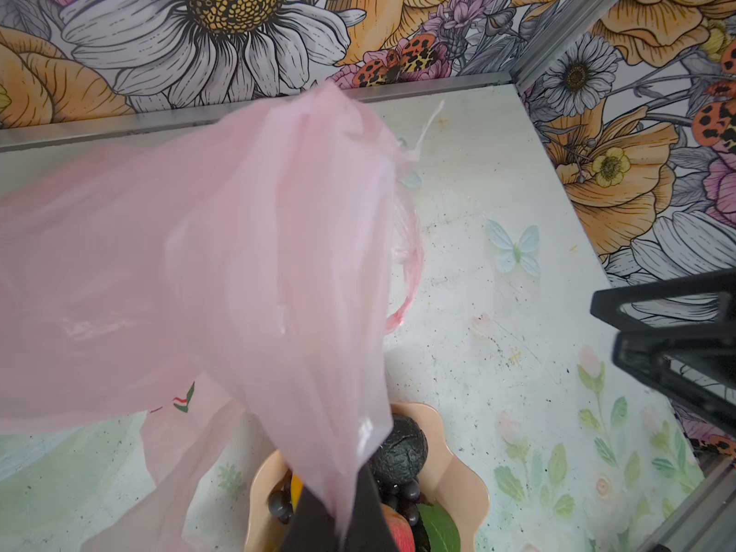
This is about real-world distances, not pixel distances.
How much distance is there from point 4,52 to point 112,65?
0.276 ft

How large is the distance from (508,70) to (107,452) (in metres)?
0.851

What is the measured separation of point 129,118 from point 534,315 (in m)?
0.630

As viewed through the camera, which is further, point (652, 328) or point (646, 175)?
point (646, 175)

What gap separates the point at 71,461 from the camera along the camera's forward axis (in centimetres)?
27.2

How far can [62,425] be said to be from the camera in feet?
0.869

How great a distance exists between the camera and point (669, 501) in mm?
518

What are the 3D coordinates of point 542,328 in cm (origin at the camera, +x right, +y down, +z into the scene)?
(26.5, 7.4, 50.9)

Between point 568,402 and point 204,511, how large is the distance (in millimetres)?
497

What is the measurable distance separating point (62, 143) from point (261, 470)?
41.2 cm

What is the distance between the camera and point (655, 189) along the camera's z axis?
0.558 m

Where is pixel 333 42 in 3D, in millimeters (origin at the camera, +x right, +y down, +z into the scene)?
(-47, -295, 408)

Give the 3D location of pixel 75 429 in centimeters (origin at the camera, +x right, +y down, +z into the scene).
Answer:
(-28.1, 13.8, 27.6)

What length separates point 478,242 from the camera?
50.3 cm

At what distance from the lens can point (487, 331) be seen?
471mm

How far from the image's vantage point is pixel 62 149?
0.322 meters

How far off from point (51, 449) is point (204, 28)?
1.397 feet

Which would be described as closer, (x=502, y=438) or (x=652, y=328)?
(x=652, y=328)

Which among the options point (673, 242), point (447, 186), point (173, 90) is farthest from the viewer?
point (673, 242)

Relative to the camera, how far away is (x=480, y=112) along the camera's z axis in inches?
22.65

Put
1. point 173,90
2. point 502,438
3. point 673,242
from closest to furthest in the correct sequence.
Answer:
1. point 173,90
2. point 502,438
3. point 673,242

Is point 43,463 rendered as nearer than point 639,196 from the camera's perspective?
Yes

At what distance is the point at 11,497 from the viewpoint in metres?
0.252
